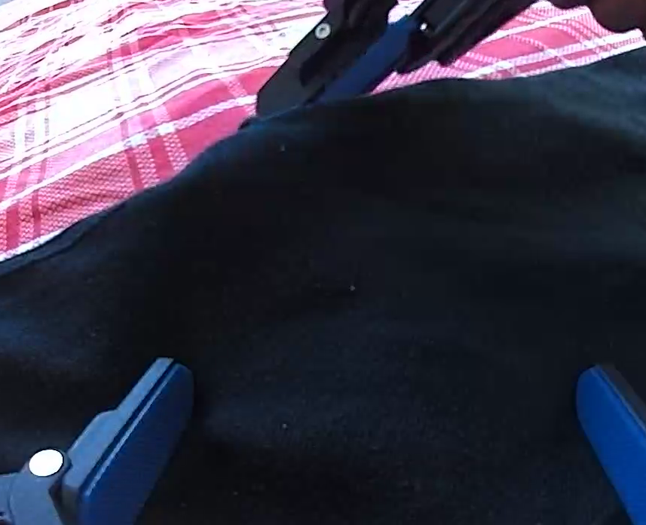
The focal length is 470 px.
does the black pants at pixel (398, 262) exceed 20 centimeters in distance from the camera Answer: no
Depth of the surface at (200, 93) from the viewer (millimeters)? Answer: 215
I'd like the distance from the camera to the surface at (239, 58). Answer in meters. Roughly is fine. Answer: 0.25
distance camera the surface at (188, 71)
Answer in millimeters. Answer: 242
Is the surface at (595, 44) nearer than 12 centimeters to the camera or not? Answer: no
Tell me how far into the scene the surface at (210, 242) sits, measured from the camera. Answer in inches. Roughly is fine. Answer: 5
